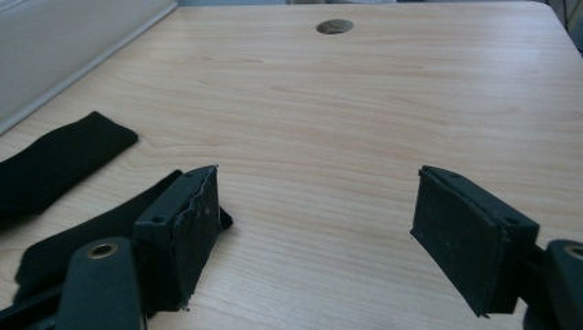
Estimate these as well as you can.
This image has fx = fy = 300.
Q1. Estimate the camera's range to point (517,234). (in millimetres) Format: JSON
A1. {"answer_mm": 64}

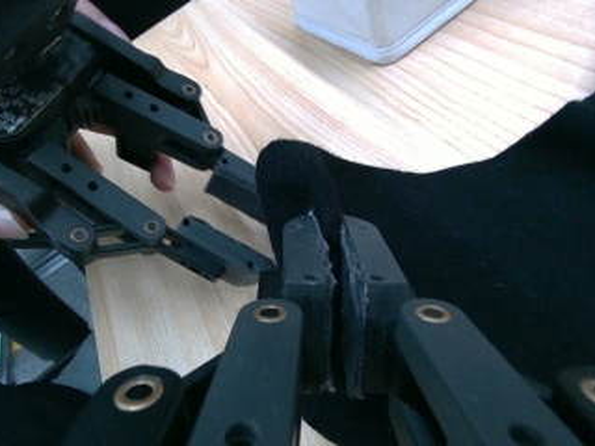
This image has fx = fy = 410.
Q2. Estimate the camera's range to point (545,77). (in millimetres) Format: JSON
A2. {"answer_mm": 178}

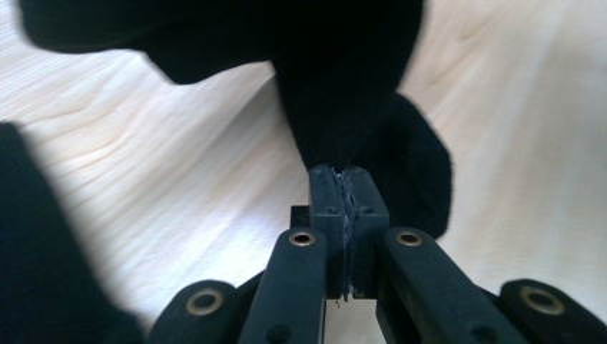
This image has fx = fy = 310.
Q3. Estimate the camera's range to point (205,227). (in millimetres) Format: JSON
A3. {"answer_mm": 113}

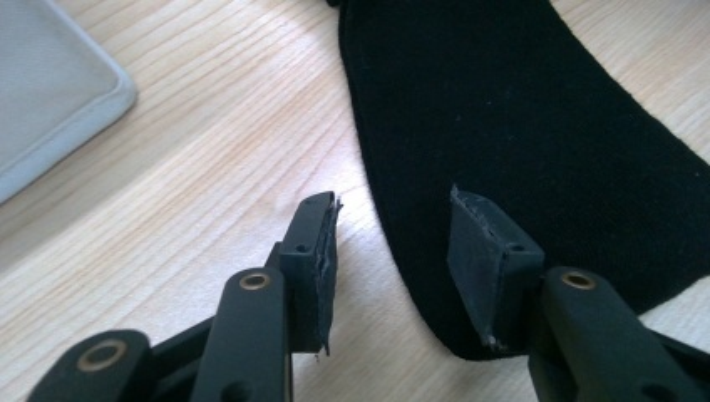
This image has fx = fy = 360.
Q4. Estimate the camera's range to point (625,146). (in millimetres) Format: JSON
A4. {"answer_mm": 124}

